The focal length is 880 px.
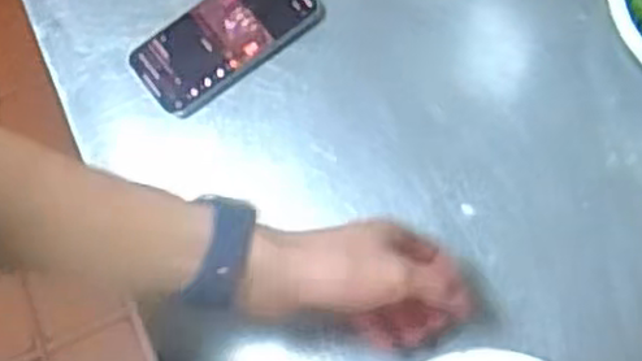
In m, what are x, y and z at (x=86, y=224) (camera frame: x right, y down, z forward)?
(-0.116, 0.021, 0.447)

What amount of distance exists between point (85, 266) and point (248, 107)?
24.3 centimetres

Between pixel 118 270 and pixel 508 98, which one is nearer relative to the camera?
pixel 118 270

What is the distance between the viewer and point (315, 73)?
674 millimetres

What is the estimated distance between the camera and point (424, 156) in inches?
25.44

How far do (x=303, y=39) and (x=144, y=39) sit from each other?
12.5cm

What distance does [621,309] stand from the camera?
60.5 centimetres

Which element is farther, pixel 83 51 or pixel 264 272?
pixel 83 51

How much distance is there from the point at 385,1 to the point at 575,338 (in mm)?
295

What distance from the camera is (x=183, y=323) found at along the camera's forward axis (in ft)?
2.082

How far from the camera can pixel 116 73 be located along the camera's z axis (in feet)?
2.278

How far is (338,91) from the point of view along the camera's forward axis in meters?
0.667

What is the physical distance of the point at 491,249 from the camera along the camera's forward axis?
0.626 meters

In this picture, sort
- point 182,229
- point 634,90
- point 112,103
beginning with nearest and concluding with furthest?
point 182,229
point 634,90
point 112,103

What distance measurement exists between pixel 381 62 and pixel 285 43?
0.248 ft

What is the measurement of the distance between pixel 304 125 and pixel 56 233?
0.257 meters

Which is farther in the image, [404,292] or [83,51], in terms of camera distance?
[83,51]

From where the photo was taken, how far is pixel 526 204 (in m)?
0.626

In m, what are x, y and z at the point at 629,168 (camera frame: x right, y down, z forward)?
(0.223, -0.009, 0.617)

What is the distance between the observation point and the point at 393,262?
0.487 meters

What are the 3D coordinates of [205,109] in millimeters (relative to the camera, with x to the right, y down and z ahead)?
(-86, -54, 671)

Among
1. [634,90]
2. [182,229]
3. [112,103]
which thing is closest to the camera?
[182,229]

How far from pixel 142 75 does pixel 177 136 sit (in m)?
0.055
